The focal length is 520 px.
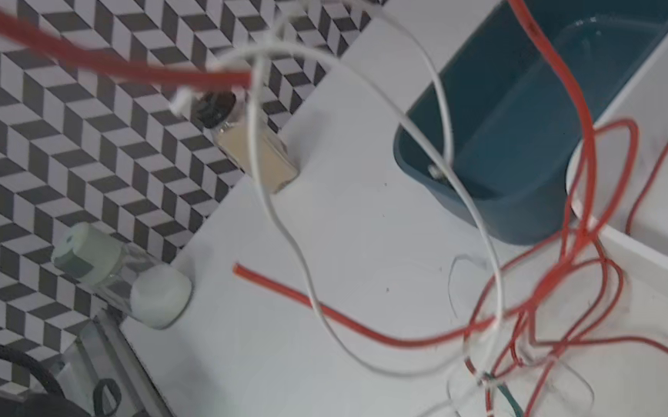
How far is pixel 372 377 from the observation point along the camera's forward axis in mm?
408

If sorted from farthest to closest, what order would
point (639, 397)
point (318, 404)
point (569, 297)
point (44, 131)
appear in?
1. point (44, 131)
2. point (318, 404)
3. point (569, 297)
4. point (639, 397)

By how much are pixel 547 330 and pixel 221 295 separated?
1.315ft

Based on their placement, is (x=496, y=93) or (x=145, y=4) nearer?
(x=496, y=93)

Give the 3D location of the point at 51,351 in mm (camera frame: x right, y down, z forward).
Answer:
(-335, 173, 713)

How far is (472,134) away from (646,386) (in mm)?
284

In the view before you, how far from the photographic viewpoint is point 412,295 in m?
0.43

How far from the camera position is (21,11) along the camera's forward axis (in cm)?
62.8

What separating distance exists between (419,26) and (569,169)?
0.42 m

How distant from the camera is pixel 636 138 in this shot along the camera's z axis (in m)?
0.33

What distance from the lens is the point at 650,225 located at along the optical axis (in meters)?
0.33

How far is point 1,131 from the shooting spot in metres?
0.64

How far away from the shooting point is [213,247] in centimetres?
70.9

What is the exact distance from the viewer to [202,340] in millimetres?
590

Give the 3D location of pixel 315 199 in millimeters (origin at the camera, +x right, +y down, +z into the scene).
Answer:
(-14, -6, 611)

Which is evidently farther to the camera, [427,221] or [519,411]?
[427,221]

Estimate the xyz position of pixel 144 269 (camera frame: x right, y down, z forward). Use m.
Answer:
(-0.194, 0.067, 0.612)

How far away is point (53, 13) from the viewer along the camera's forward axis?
25.18 inches

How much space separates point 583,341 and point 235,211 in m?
0.51

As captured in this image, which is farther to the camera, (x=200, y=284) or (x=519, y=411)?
(x=200, y=284)

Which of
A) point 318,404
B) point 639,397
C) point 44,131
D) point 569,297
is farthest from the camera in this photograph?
point 44,131

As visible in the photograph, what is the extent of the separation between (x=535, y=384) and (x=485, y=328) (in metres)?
0.06

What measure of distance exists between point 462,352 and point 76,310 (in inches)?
20.91
